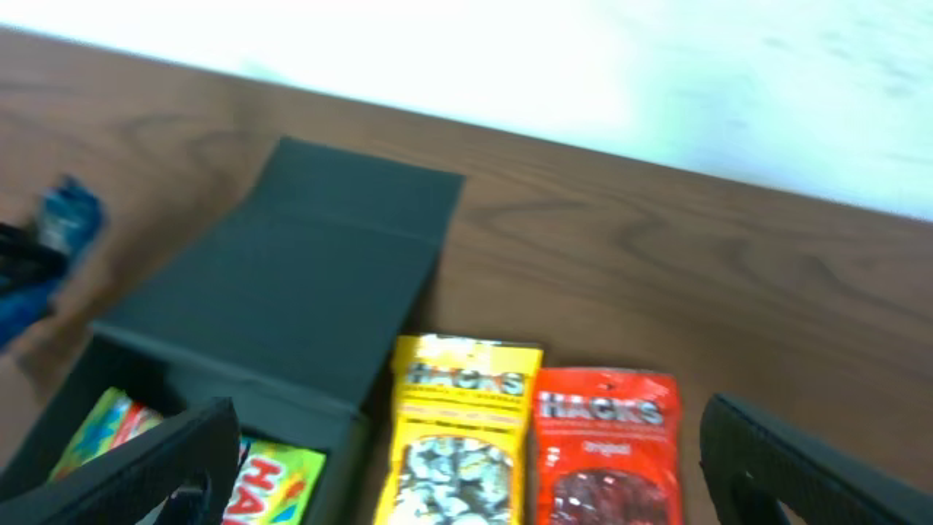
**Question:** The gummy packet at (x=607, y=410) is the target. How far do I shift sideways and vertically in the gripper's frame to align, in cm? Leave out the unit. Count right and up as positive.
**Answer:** 10.5, -17.2

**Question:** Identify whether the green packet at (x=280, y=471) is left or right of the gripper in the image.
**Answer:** left

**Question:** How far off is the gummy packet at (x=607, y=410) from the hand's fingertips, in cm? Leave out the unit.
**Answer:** 28.2

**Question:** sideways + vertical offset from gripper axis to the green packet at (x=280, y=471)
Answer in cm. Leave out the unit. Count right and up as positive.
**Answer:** -13.4, -21.3

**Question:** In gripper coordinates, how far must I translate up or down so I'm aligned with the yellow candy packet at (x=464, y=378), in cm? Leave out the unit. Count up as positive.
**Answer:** -16.1

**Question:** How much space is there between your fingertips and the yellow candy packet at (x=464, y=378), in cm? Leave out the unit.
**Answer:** 27.2

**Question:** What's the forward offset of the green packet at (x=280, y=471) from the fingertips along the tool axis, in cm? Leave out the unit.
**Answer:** 17.7

